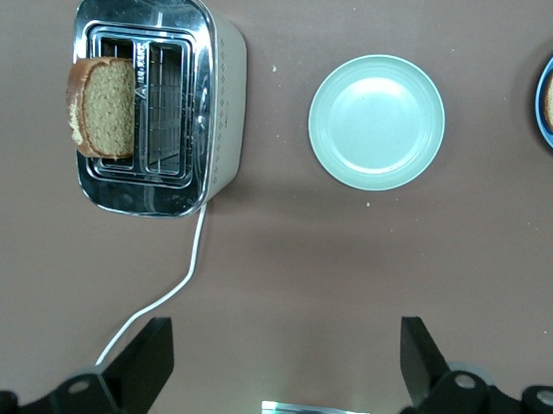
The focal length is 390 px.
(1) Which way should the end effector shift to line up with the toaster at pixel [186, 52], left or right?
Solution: Left.
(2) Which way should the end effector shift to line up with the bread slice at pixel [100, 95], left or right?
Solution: Left.
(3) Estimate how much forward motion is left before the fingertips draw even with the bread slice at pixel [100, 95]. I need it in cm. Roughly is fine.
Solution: Approximately 24 cm.
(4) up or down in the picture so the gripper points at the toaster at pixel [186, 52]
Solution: Up.
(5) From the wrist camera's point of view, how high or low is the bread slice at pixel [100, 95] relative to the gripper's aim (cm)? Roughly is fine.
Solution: 13 cm up.
